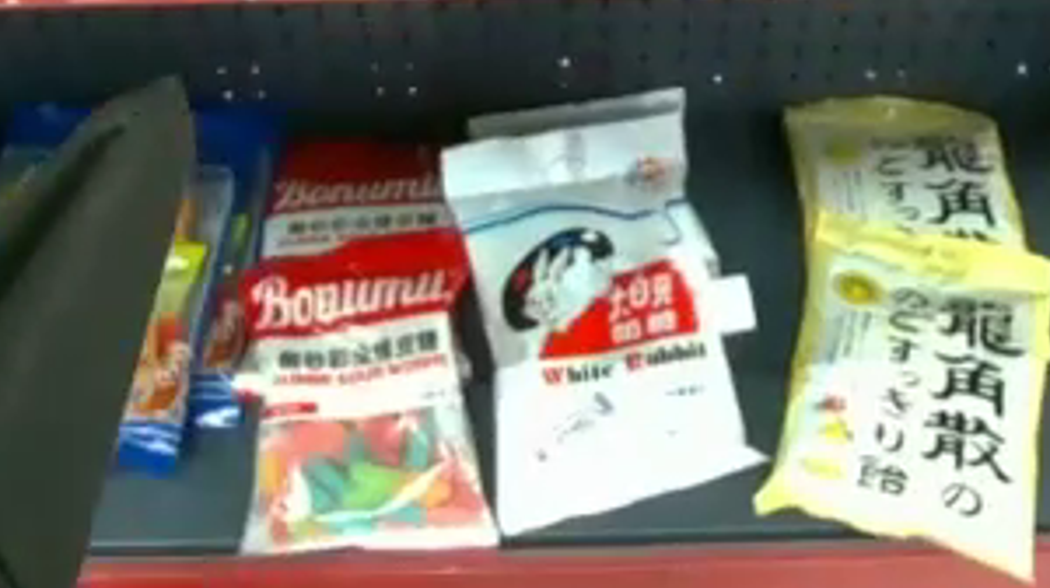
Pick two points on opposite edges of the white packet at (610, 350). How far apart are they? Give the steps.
True size ≈ 21.0 cm
Edges: (574, 126), (635, 503)
Size in the image = √((635 - 574)² + (503 - 126)²) = 382 px
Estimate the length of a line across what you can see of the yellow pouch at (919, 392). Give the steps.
True size ≈ 12.4 cm
Edges: (795, 366), (1038, 418)
Size in the image = √((1038 - 795)² + (418 - 366)²) = 249 px
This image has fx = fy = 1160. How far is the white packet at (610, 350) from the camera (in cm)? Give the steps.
Distance = focal length × true size / size in the image = 1160 × 21.0 / 382 = 63.8 cm
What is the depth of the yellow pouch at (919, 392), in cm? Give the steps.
Distance = focal length × true size / size in the image = 1160 × 12.4 / 249 = 57.8 cm
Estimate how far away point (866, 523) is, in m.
0.558
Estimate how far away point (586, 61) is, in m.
0.721
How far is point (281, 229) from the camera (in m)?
0.689
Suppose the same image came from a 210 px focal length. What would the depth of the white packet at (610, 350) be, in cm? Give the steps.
Distance = focal length × true size / size in the image = 210 × 21.0 / 382 = 11.5 cm
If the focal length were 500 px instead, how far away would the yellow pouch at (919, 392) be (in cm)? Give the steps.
Distance = focal length × true size / size in the image = 500 × 12.4 / 249 = 24.9 cm
